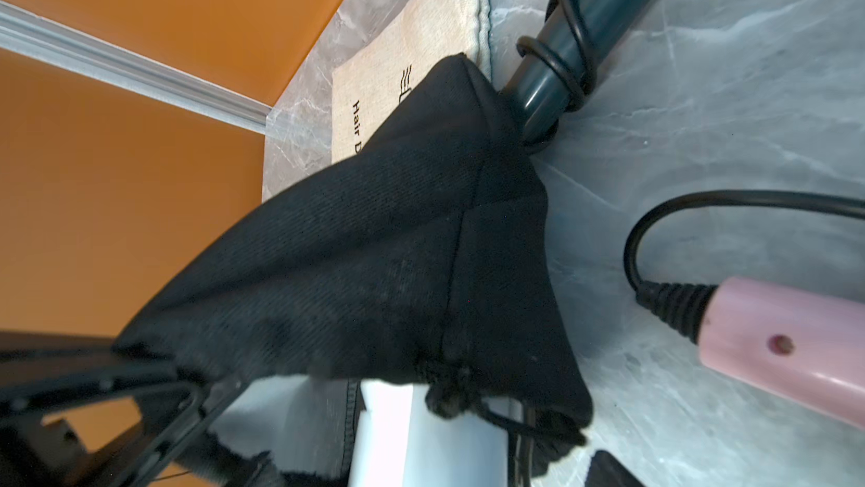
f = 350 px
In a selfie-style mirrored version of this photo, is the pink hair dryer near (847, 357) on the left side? yes
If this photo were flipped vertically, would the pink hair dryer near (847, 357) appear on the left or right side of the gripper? right
